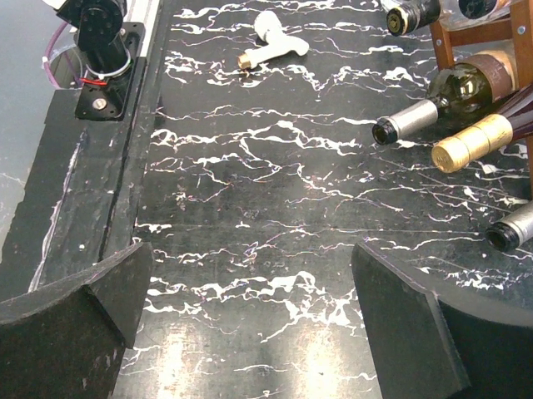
Which of the image's two halves, left or right, should you print if you want the gold foil cap located at 487,135 out of the print?

Left

Turned upside down by a half turn, would the image show the gold foil cap located at 487,135 in its left half?

Yes

